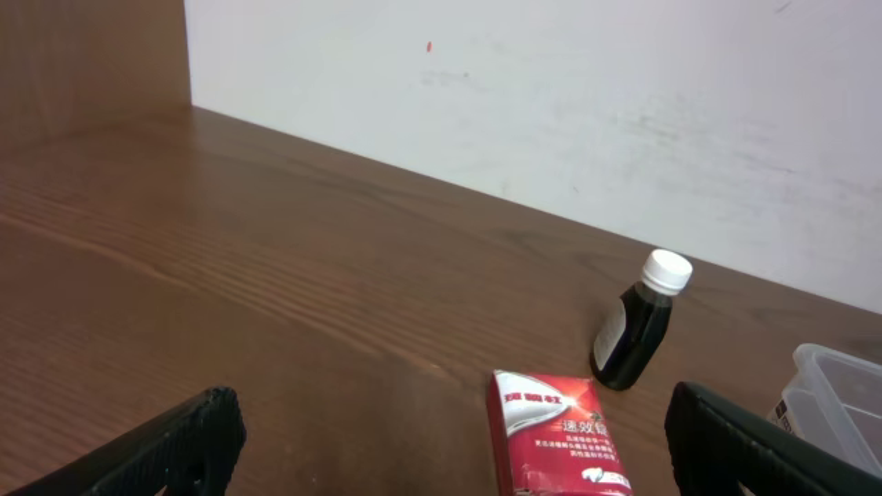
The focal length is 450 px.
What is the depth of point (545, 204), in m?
0.614
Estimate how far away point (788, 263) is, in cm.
56.7
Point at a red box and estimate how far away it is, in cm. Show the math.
Position in the image: (556, 452)
Edges: (492, 433), (608, 433)
Size in the image = 608 - 492 = 116 px
Physical size ≈ 6.9 cm
Depth = focal length × physical size / size in the image = 450 × 6.9 / 116 = 26.8 cm
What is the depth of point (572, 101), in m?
0.542
